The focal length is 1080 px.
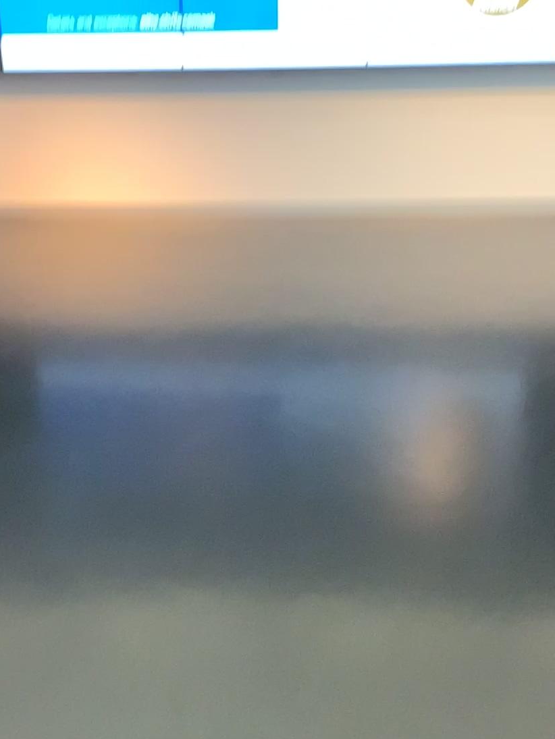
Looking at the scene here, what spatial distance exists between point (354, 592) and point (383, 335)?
1.99 meters

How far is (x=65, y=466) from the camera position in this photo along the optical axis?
136 inches

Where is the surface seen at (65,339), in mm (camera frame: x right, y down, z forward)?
(-900, -126, 4546)

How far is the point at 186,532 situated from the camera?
10.1ft

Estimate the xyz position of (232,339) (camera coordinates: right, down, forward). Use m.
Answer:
(-0.19, -0.12, 4.49)

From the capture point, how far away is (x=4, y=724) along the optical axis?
2.33 meters

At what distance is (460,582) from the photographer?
2844 mm

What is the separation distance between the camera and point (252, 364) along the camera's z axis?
422 cm

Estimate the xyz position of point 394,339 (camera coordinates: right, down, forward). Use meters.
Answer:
(0.49, -0.12, 4.56)

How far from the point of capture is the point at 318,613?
272cm

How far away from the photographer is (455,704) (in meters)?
2.40

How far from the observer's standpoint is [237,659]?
2.55 meters

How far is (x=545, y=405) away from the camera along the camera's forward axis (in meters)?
3.87

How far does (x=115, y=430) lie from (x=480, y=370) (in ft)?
4.76
